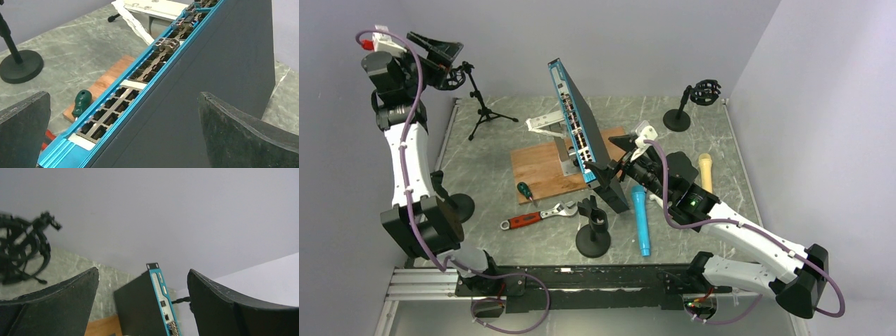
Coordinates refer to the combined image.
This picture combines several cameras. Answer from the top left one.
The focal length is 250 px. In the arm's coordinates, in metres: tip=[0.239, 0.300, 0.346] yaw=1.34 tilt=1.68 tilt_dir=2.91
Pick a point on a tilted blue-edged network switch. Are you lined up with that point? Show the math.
Tilted blue-edged network switch: at (183, 78)
Going straight down, the gripper lands at: (127, 141)
Gap right in the picture: about 0.052 m
Gap up in the picture: about 0.069 m
Picture right, in the arm's axes = (cos(yaw), sin(yaw)) = (cos(1.34), sin(1.34)) = (0.229, 0.973)
Picture up, in the arm's axes = (-sin(yaw), cos(yaw)) = (-0.973, 0.229)
Move = gap right * picture right + gap up * picture up = 0.052 * (0.229, 0.973) + 0.069 * (-0.973, 0.229) = (-0.055, 0.066) m
New position = tip + move = (0.239, 0.300) + (-0.055, 0.066) = (0.184, 0.366) m
Length of the move = sqrt((-0.055)^2 + 0.066^2) = 0.086 m
Lined up (within 0.02 m)? 0.086 >= 0.02, so no
